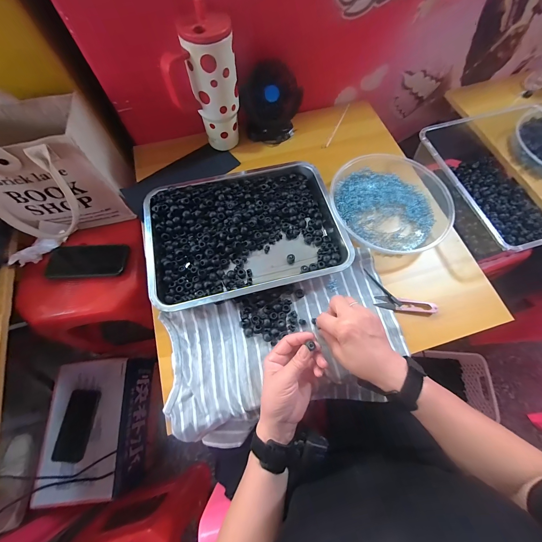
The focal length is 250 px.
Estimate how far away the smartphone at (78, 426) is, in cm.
65.7
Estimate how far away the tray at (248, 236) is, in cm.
46.3
